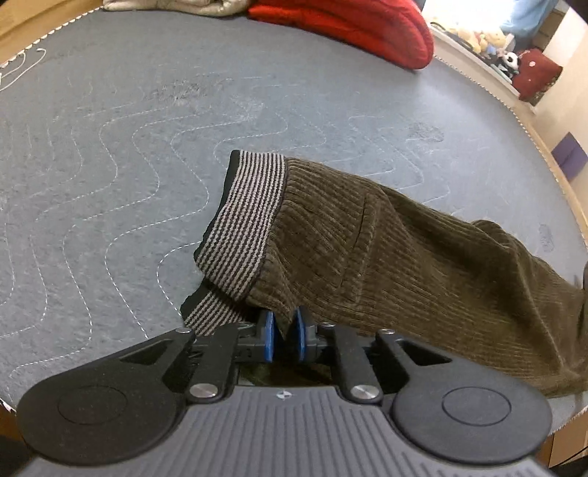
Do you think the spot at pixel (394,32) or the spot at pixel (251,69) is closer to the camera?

The spot at pixel (251,69).

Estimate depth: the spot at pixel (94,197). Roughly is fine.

0.20 m.

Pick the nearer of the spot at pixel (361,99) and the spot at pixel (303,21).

The spot at pixel (361,99).

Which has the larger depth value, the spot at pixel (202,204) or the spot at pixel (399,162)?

The spot at pixel (399,162).

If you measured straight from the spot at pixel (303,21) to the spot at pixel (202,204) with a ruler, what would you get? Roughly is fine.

0.69 m.

